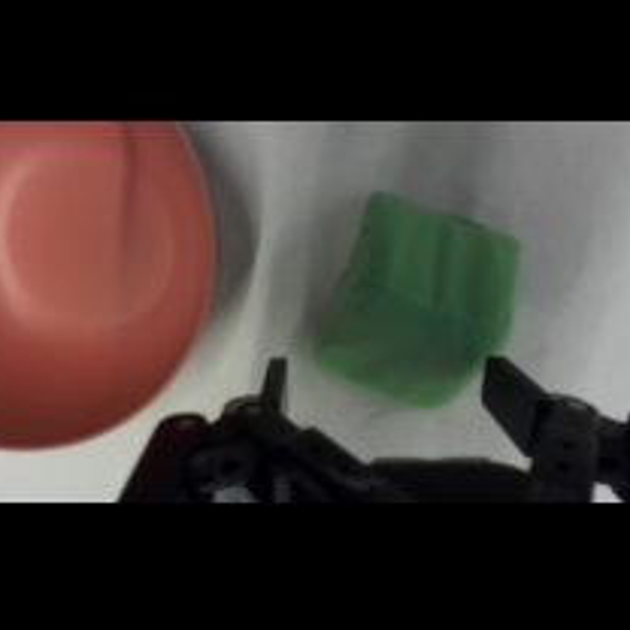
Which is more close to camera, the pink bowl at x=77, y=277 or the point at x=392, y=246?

the point at x=392, y=246

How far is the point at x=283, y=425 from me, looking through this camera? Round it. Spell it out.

ten centimetres

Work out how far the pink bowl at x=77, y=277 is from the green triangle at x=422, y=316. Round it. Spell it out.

eighteen centimetres

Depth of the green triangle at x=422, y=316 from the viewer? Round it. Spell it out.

fifteen centimetres

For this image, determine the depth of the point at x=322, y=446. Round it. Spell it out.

nine centimetres

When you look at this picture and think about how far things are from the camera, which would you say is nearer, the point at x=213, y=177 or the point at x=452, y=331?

the point at x=452, y=331

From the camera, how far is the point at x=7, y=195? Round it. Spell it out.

twenty centimetres

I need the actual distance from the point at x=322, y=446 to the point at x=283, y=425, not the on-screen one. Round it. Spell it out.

two centimetres

